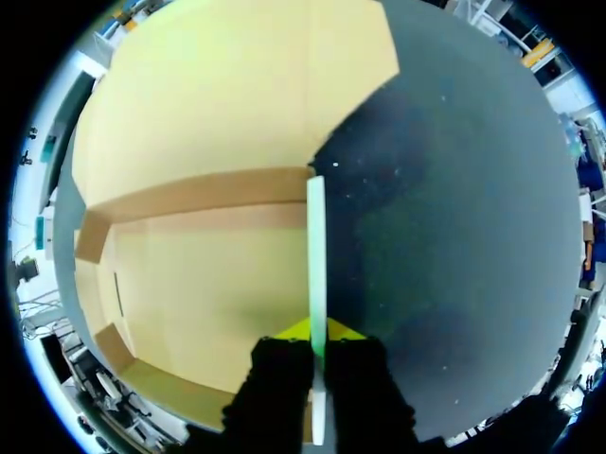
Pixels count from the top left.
**Tell me the distance from the viewpoint to pixel (228, 265).**
~10.6 cm

**Please report the distance between the lens and pixel (354, 269).**
~10.7 cm

**I want to know how far pixel (381, 169) is from the camera.**
~10.6 cm

